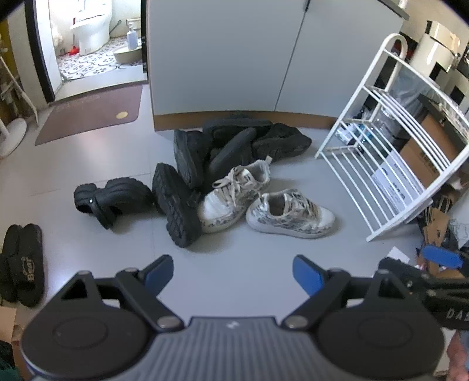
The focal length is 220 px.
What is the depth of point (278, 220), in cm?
58.3
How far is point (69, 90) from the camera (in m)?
0.930
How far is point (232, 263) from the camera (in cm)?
57.7
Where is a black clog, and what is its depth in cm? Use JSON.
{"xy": [113, 195], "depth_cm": 51.8}
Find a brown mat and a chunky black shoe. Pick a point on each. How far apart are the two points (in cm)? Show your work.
Brown mat: at (91, 113), depth ≈ 83.8 cm
Chunky black shoe: at (177, 205), depth ≈ 53.5 cm
Offset in the image plane ≈ 73.4 cm
Depth offset = 83.8 − 53.5 = 30.3 cm
Total distance = √(offset in the image plane² + depth offset²) = √(73.4² + 30.3²) = 79.4 cm
